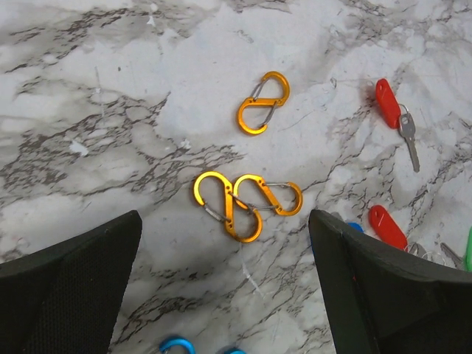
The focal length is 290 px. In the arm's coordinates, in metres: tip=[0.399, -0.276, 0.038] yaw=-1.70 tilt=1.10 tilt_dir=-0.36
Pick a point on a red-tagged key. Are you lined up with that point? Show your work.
Red-tagged key: at (384, 94)
Where the gripper would land if lowered straight down: (210, 218)
Gap right in the image ≈ 0.141 m
Gap up in the image ≈ 0.102 m
Image right, in the arm's axes = (cos(yaw), sin(yaw)) = (cos(-1.70), sin(-1.70)) = (-0.129, -0.992)
Image up, in the arm's axes = (-sin(yaw), cos(yaw)) = (0.992, -0.129)
Move = gap right · image right + gap up · image up = 0.141 · (-0.129, -0.992) + 0.102 · (0.992, -0.129) = (0.083, -0.153) m
Target = tip + move = (0.399, -0.276) + (0.083, -0.153) = (0.482, -0.429) m
Length of the move = √(0.083² + (-0.153)²) = 0.174 m
Lined up (within 0.02 m)? 0.174 ≥ 0.02, so no
